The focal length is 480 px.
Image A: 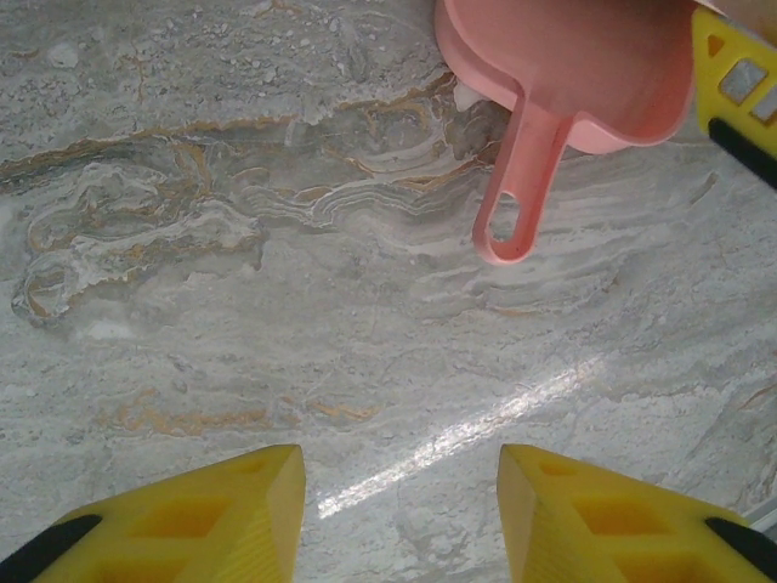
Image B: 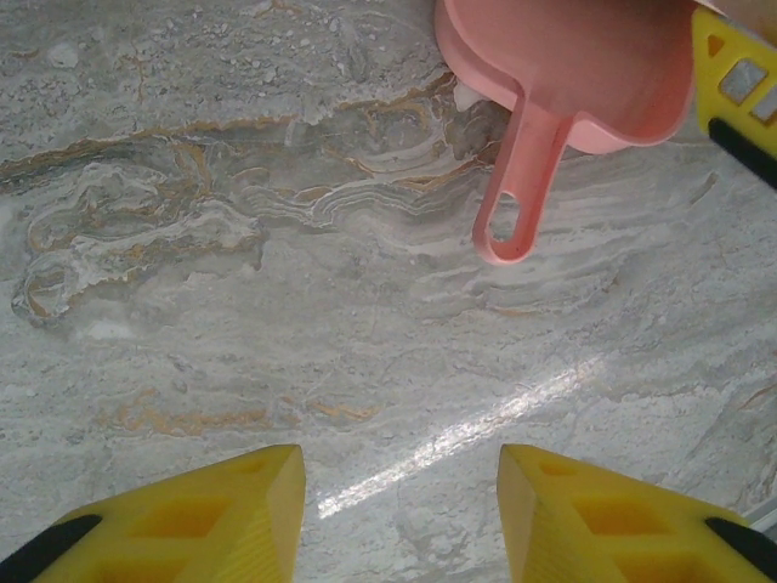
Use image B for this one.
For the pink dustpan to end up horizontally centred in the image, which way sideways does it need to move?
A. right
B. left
B
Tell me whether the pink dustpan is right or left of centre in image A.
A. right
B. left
A
